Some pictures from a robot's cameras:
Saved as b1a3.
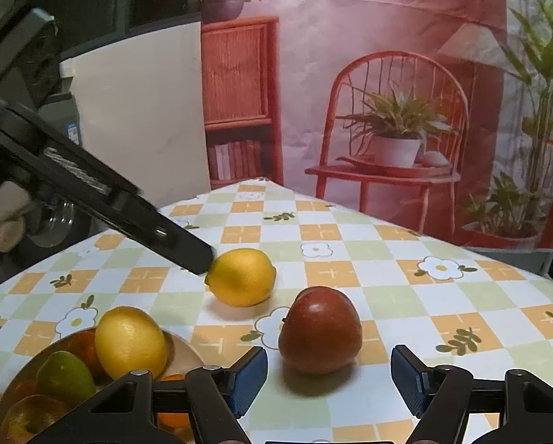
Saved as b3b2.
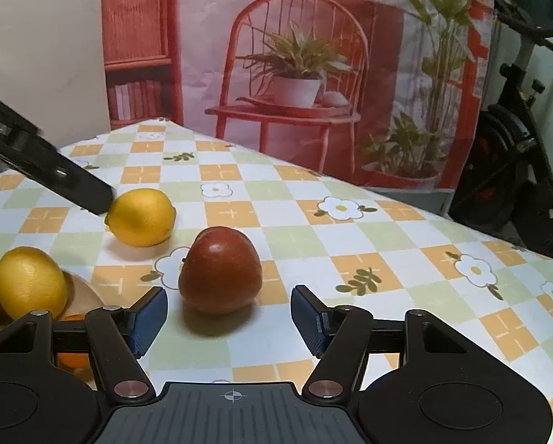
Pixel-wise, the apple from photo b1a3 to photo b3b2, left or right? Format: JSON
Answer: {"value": "left"}
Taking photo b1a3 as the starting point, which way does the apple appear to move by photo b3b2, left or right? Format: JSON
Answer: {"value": "left"}
